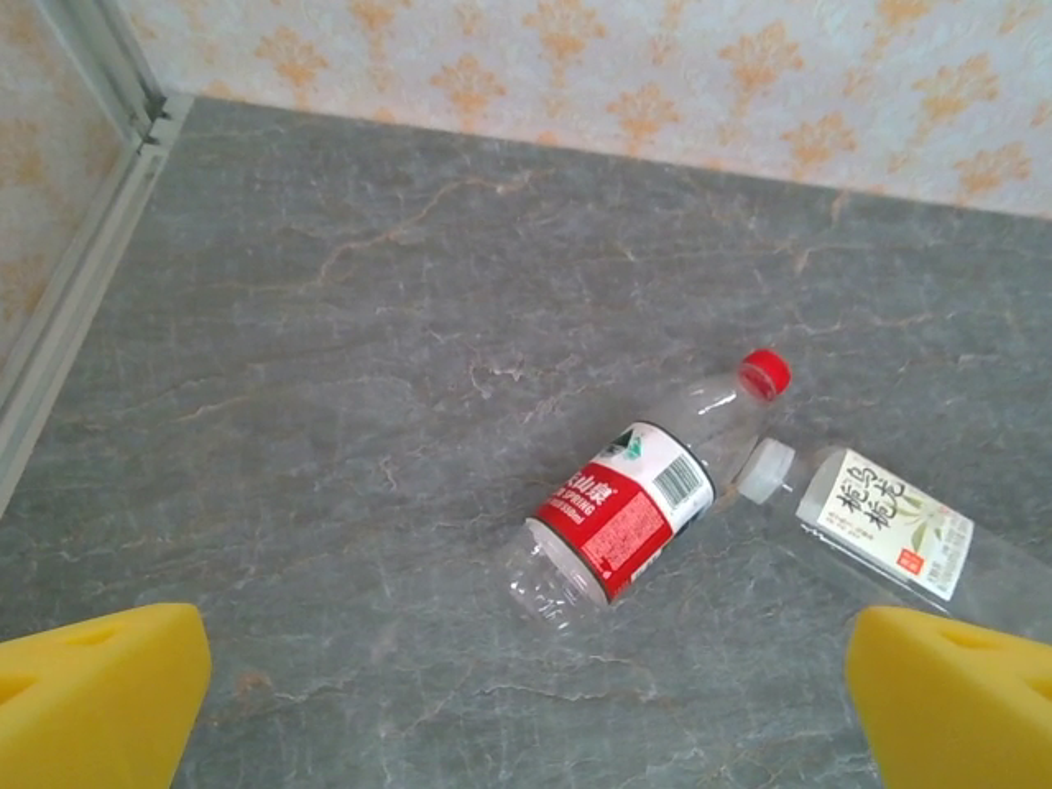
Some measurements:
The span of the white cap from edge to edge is 2 cm.
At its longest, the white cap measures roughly 4 cm.
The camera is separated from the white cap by 39 cm.
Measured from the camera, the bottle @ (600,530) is 35 cm away.
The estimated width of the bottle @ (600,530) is 6 cm.
